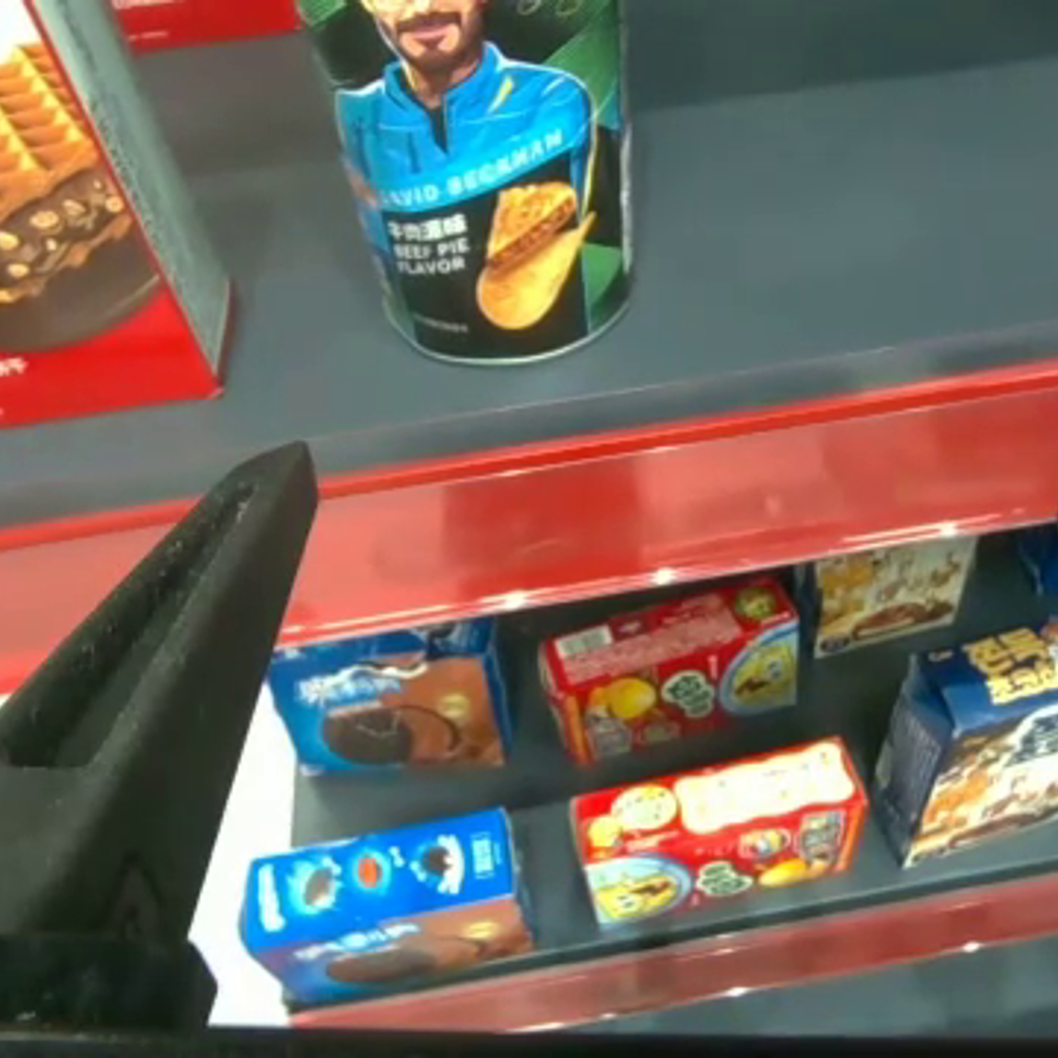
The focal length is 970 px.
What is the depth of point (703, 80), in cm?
31.6
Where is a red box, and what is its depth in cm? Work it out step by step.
Pixel: (706, 836)
Edges: (584, 864), (864, 798)
Size in pixels = √((864 - 584)² + (864 - 798)²) = 288 px
Physical size ≈ 14.1 cm
Distance = focal length × physical size / size in pixels = 970 × 14.1 / 288 = 47.5 cm
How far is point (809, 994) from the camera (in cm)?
53.9
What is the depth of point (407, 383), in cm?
22.6
